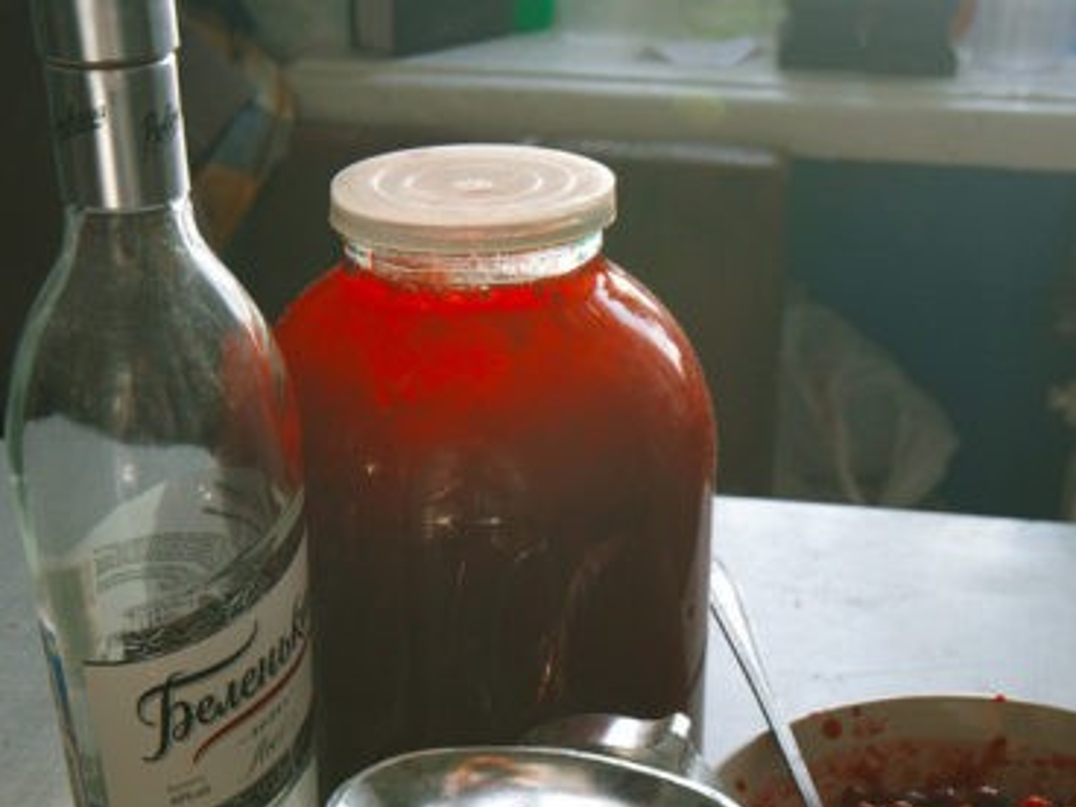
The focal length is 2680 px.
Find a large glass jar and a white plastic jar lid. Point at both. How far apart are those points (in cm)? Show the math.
Large glass jar: pixel (495, 457), depth ≈ 90.0 cm
White plastic jar lid: pixel (472, 200), depth ≈ 88.3 cm
Offset in the image plane ≈ 8.4 cm
Depth offset = 90.0 - 88.3 = 1.7 cm
Straight-line distance = √(offset in the image plane² + depth offset²) = √(8.4² + 1.7²) = 8.6 cm
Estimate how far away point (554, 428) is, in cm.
90.2
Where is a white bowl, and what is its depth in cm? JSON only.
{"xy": [1054, 767], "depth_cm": 101.1}
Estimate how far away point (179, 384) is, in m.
0.85
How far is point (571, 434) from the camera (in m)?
0.90
